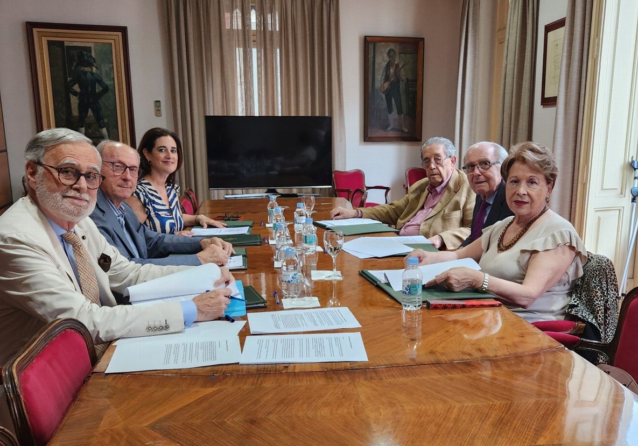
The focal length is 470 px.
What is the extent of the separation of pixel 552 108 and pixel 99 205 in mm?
4003

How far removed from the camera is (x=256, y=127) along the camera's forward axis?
5544mm

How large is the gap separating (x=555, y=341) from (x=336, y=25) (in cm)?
527

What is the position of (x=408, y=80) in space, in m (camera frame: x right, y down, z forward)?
(1.17, -1.85, 6.11)

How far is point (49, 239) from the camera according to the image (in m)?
1.44

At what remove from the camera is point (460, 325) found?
4.43ft

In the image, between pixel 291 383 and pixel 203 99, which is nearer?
pixel 291 383

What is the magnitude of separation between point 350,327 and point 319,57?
504 cm

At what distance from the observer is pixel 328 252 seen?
6.47 ft

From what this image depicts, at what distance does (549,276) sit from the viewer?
5.51ft

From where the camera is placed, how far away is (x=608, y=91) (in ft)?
12.1

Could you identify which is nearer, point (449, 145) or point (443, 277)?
point (443, 277)

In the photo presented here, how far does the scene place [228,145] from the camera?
18.1ft

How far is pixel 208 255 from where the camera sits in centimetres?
208

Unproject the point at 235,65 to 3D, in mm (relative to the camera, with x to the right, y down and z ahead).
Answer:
(-1012, -1901, 5646)

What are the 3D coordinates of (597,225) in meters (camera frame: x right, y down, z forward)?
(2.35, 0.02, 3.95)

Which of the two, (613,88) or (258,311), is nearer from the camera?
(258,311)

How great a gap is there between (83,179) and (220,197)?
4431 millimetres

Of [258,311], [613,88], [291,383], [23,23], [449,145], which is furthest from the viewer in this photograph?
[23,23]

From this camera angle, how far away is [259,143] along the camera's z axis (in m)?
5.59

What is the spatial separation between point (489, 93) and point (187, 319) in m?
5.29

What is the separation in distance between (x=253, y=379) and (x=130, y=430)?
0.91ft

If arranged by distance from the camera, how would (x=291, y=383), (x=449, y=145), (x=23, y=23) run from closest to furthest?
(x=291, y=383)
(x=449, y=145)
(x=23, y=23)
